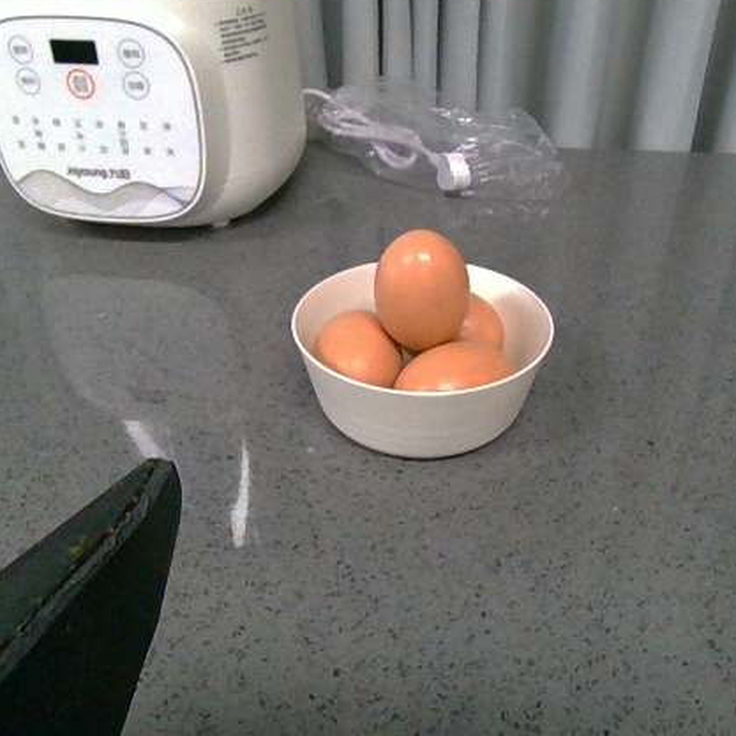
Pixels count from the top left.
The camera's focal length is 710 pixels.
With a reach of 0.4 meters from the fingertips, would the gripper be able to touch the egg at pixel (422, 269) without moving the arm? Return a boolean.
True
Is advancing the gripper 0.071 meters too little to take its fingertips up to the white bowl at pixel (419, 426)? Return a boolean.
True
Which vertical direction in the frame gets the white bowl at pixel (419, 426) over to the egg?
Up.
